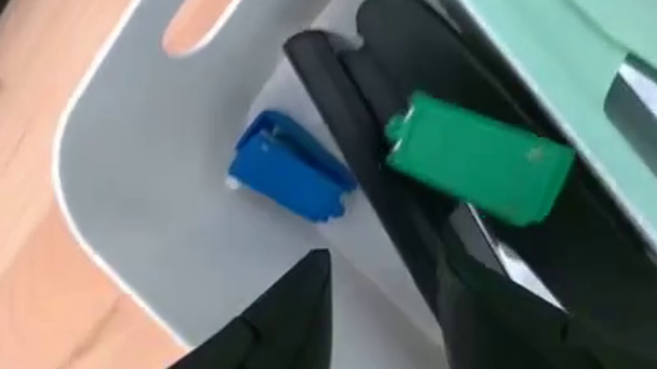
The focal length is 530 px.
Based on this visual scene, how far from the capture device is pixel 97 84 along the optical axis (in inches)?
4.42

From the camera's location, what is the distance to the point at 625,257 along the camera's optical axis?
12.5cm

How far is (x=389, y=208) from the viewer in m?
0.137

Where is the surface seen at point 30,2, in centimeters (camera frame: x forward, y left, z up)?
(20.4, 11.6, 7.1)

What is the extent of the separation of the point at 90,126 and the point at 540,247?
0.357 feet

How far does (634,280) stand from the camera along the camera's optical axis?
0.413 feet

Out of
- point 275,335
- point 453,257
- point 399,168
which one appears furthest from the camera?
point 399,168

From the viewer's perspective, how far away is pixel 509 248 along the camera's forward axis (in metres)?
0.130

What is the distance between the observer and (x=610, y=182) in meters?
0.121

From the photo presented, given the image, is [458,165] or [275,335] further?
[458,165]

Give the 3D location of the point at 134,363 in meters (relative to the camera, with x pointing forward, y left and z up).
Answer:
(0.231, 0.084, -0.078)

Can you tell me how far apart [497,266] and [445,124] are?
0.039 meters

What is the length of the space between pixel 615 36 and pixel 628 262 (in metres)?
0.053

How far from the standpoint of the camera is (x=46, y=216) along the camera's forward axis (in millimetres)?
228

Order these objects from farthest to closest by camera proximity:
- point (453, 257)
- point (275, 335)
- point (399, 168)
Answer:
point (399, 168)
point (453, 257)
point (275, 335)

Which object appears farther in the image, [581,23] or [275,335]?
[581,23]

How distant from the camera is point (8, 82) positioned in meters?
0.217

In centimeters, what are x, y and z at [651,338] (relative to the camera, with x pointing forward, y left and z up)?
(12.7, -7.8, -3.7)

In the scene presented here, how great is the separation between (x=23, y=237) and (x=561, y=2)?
0.755ft

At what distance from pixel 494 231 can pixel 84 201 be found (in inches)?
3.83

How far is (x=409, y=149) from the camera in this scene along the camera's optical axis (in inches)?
4.76

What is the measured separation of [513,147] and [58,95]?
0.587 ft
